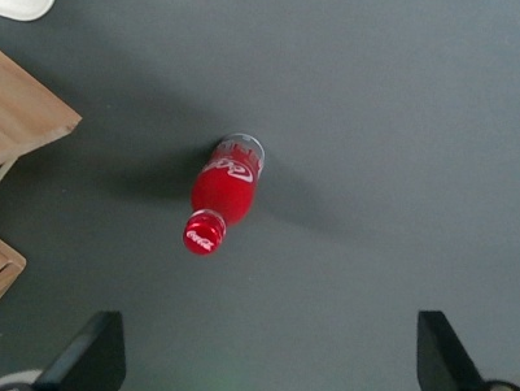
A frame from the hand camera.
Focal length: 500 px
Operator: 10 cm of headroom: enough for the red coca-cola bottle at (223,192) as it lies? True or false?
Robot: False.
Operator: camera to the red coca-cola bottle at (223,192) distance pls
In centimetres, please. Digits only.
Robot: 41.1
